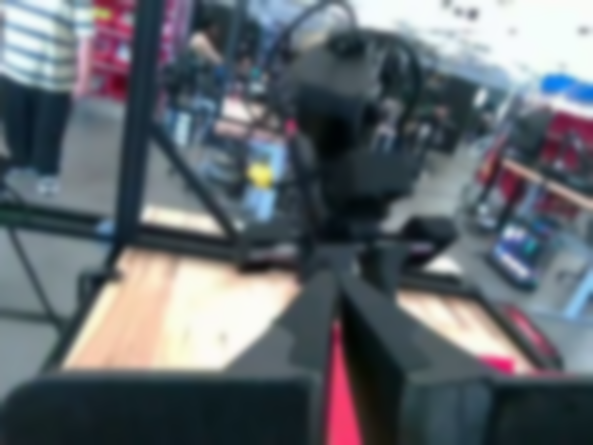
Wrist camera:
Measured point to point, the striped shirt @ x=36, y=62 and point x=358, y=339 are 300.0 cm apart.
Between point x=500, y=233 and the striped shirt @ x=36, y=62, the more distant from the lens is point x=500, y=233.
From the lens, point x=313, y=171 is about 33.7 cm away.
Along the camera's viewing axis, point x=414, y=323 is 7.5 cm out.
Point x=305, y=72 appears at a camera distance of 29.1 cm.
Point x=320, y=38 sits 31.4 cm from the camera.
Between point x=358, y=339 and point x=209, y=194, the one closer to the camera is point x=358, y=339.
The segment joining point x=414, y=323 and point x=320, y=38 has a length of 29.0 cm.
